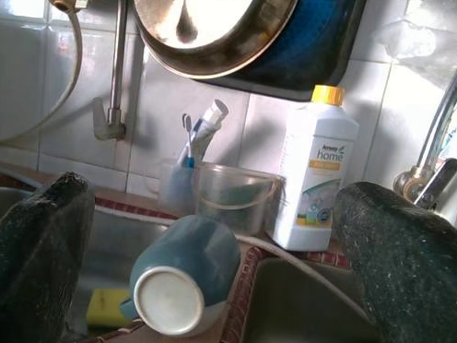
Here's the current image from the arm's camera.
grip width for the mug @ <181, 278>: 7.7 centimetres.
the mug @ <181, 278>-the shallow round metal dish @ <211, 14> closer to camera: The mug.
